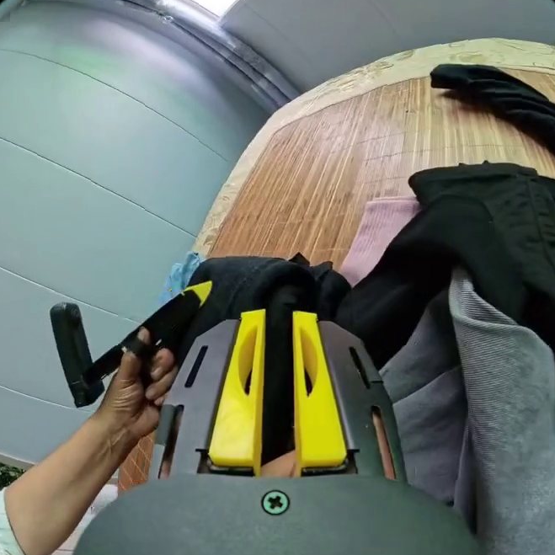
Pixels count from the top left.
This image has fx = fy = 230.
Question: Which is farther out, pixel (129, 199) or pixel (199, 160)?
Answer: pixel (199, 160)

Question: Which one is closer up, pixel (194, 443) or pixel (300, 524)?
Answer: pixel (300, 524)

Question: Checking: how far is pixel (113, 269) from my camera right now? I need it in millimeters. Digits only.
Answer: 1078

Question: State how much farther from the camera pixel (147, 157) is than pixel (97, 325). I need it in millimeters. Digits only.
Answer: 155

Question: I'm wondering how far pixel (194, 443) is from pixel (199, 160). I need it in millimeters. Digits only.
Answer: 1618

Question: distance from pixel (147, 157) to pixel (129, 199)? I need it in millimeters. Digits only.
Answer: 276

